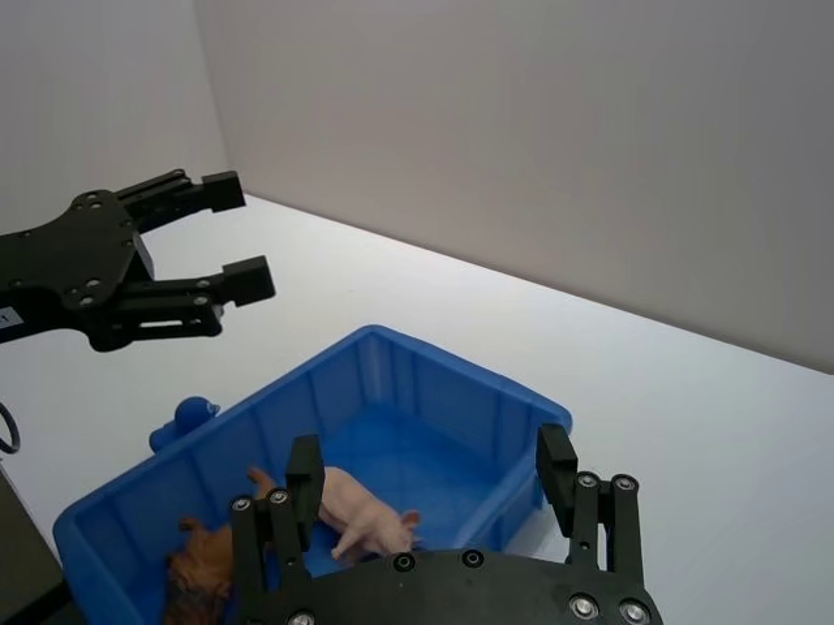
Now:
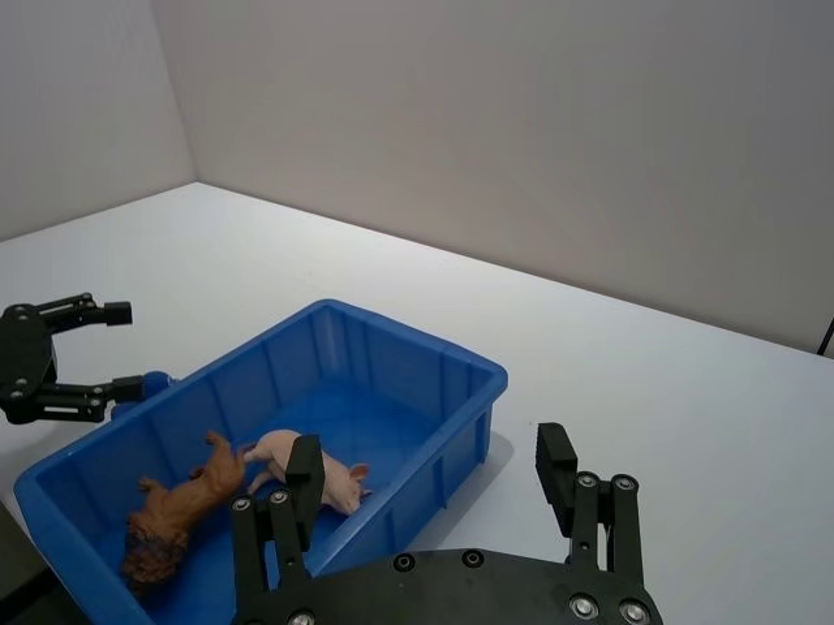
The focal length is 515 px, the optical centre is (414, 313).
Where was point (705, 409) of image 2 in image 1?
[786, 456]
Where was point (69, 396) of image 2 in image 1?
moved
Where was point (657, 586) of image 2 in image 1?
out of view
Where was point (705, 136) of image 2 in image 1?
[787, 154]
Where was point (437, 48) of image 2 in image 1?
[489, 61]
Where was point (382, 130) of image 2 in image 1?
[428, 145]
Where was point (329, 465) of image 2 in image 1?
[376, 508]
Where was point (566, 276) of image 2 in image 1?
[621, 300]
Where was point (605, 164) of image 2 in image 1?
[669, 184]
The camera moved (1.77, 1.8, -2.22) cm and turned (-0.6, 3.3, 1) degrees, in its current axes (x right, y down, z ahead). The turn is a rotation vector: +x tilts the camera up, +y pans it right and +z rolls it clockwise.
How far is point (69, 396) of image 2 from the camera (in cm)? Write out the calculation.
Same point in image 1: it moved, so can't triangulate
Depth ≈ 33.2 cm
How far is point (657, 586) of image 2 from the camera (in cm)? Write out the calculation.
Same point in image 1: out of view, so can't triangulate
Depth ≈ 29.0 cm
